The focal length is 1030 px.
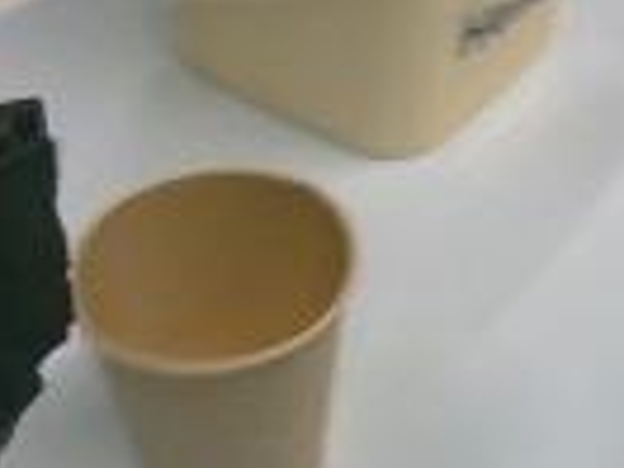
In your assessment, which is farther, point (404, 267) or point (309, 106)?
point (309, 106)

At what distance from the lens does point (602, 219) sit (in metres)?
0.398

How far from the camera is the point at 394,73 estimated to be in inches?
15.66

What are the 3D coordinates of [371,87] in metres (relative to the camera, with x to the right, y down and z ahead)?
(0.024, -0.058, 0.406)

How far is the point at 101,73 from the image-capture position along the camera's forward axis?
1.563 feet

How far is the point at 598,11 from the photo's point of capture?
0.508 metres

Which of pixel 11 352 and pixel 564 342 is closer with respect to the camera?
pixel 11 352

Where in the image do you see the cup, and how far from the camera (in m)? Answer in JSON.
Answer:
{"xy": [215, 371], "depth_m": 0.248}

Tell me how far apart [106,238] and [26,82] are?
212 mm

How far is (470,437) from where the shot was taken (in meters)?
0.329

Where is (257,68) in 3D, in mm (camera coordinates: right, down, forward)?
(-22, -71, 440)

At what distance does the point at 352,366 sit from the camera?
35.1 cm

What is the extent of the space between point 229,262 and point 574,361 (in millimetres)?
123

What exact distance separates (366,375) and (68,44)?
0.239 metres

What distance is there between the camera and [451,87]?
1.358ft

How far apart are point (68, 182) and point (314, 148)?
0.098 meters

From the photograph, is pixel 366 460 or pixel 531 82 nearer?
pixel 366 460

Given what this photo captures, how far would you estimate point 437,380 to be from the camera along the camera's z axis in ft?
1.132
